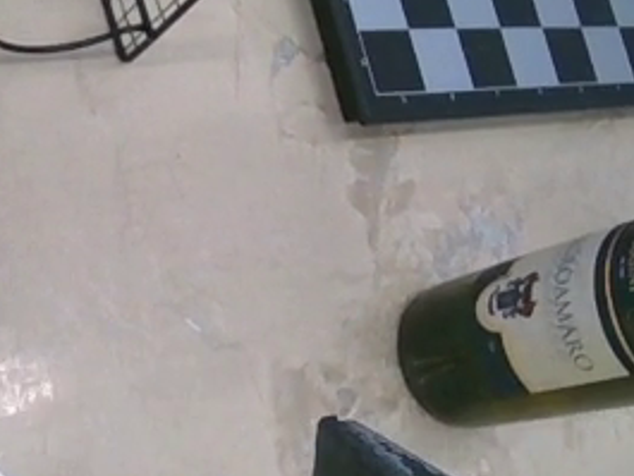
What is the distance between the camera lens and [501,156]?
2.051 feet

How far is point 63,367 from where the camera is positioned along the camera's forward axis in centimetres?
41.6

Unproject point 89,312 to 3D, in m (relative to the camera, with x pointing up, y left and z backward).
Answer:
(-0.032, 0.097, -0.431)

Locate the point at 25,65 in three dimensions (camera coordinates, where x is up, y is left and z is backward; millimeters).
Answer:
(77, 128, -443)

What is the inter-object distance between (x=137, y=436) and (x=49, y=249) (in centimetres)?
8.8

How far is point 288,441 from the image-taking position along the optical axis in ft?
1.57

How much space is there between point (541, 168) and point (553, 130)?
0.03 meters

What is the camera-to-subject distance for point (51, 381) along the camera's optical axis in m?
0.41

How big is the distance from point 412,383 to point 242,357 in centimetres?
9.7

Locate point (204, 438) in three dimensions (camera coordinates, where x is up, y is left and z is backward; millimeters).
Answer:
(-88, 50, -450)

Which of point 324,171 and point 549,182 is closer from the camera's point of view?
point 324,171

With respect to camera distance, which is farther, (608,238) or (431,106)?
(431,106)

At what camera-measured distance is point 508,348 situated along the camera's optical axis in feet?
1.58

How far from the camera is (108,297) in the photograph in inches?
17.27

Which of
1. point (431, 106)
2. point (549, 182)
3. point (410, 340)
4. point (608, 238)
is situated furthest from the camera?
point (549, 182)

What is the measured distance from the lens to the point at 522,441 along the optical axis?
0.57m

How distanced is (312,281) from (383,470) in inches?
15.31

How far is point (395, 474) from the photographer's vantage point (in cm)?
12.2

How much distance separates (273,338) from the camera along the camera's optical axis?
0.49 m

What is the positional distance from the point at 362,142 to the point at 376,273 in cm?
7.1

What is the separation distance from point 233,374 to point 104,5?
0.18 meters

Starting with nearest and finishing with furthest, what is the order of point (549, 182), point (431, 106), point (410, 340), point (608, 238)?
point (608, 238), point (410, 340), point (431, 106), point (549, 182)
